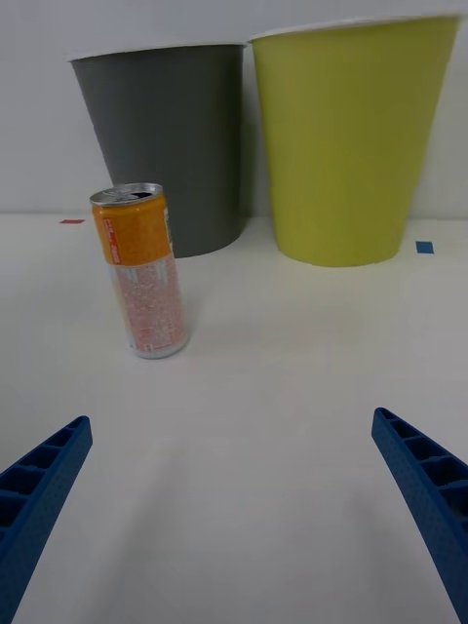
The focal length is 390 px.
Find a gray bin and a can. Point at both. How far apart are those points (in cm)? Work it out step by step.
Gray bin: pixel (166, 147), depth: about 41.9 cm
Can: pixel (145, 274), depth: about 27.6 cm
Offset in the image plane: about 15.5 cm
Depth offset = 41.9 - 27.6 = 14.3 cm
Straight-line distance = sqrt(offset in the image plane^2 + depth offset^2) = sqrt(15.5^2 + 14.3^2) = 21.1 cm
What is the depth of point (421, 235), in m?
0.505
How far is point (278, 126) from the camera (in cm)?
38.9
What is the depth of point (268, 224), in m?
0.584
